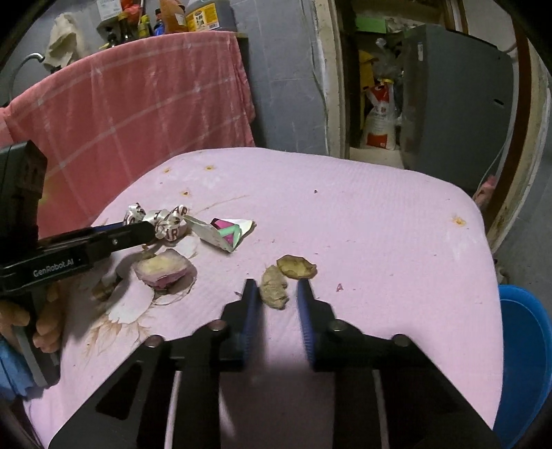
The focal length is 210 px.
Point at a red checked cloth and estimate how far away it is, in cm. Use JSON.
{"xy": [131, 106], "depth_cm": 24.6}
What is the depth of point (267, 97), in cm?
55.9
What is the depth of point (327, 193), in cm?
18.3
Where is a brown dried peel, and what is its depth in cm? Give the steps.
Position in the image: (296, 267)
Opposite edges: (277, 264), (317, 271)
Apparent span = sqrt((317 - 277)^2 + (271 - 264)^2) = 41 px
Actual span: about 2.6 cm
Distance from the camera = focal length * actual span / apparent span = 210 * 2.6 / 41 = 13.3 cm
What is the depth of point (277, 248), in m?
0.148
